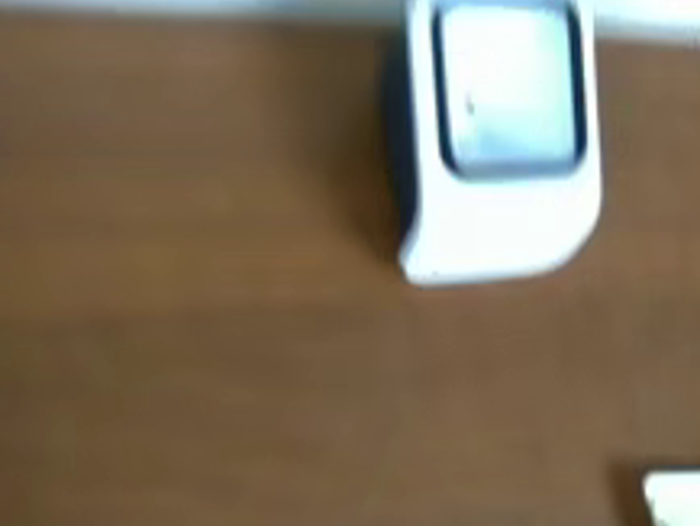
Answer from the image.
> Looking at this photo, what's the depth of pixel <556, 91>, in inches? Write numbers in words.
Nineteen inches.
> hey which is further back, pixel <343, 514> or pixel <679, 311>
Pixel <679, 311>.
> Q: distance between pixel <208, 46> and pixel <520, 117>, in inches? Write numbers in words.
Six inches.
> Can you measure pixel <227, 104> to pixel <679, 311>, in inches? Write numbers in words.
Ten inches.
